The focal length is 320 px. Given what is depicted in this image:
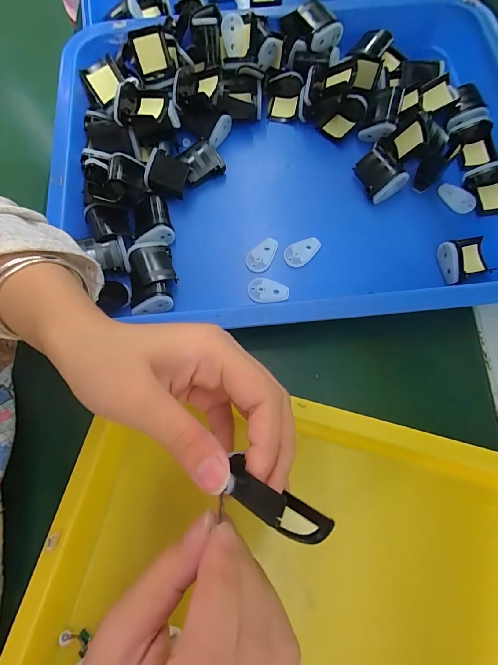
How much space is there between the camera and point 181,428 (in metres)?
0.131

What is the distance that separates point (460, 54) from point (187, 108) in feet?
0.997

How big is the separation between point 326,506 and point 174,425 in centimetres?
19.7

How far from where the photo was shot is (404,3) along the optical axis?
327 millimetres

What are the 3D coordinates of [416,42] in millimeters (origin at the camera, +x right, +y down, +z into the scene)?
(181, -313, 351)

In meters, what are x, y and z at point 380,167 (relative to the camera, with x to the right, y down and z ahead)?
(0.121, -0.151, 0.298)

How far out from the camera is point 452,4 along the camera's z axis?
0.320 metres

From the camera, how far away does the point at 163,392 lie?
135mm

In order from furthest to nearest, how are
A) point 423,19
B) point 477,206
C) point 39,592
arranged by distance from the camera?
point 423,19, point 477,206, point 39,592

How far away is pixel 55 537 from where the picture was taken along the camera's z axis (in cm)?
21.4

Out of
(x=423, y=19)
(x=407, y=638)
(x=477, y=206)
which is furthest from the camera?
(x=423, y=19)

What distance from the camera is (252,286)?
0.288 metres

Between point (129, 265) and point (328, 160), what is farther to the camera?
point (328, 160)

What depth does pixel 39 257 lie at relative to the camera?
20.4 cm

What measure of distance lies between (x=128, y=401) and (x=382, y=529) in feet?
0.777

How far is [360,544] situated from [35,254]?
12.73 inches

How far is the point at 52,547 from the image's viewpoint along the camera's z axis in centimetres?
21.2

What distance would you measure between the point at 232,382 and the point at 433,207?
28.1 centimetres

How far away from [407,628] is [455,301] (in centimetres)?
24.3

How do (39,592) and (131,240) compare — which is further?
(131,240)

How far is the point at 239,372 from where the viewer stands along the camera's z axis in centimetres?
13.9

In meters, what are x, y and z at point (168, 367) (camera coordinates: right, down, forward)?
(-0.035, 0.015, 0.140)

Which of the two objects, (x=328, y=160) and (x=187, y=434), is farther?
(x=328, y=160)
